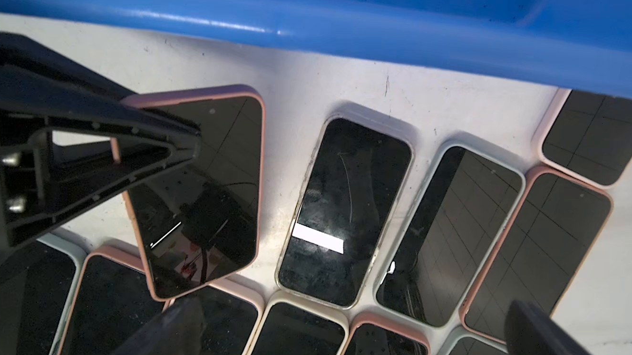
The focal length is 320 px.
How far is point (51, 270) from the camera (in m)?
0.26
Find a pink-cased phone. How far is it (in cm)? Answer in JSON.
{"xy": [539, 171], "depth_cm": 25.5}
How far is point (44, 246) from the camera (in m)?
0.26
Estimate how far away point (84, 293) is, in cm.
26.3
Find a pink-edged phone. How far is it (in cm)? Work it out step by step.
Position in the image: (561, 213)
Edges: (495, 339), (576, 179)
Size in the image = √((576 - 495)² + (339 - 179)²) = 179 px
True size ≈ 14.9 cm
Distance = focal length · true size / size in the image = 320 · 14.9 / 179 = 26.6 cm
